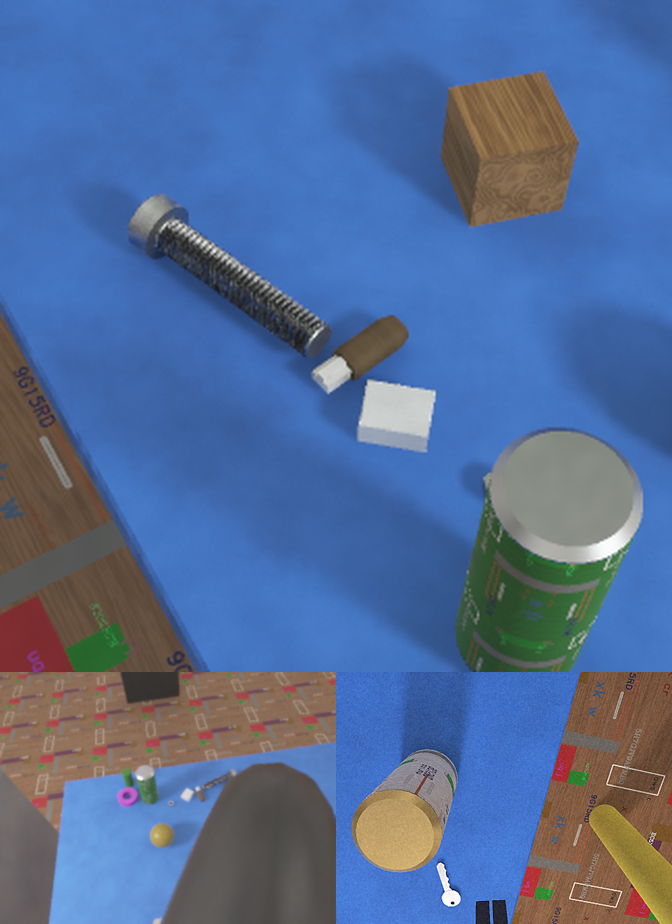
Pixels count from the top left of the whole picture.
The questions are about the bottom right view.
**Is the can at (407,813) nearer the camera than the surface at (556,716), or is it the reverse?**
The can at (407,813) is closer.

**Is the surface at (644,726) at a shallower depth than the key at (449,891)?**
No

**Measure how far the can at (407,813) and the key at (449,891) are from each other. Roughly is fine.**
roughly 7 inches

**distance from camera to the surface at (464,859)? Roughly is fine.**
About 14 inches from the camera.

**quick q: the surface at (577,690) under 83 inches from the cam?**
Yes

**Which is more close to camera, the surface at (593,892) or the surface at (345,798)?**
The surface at (345,798) is closer.

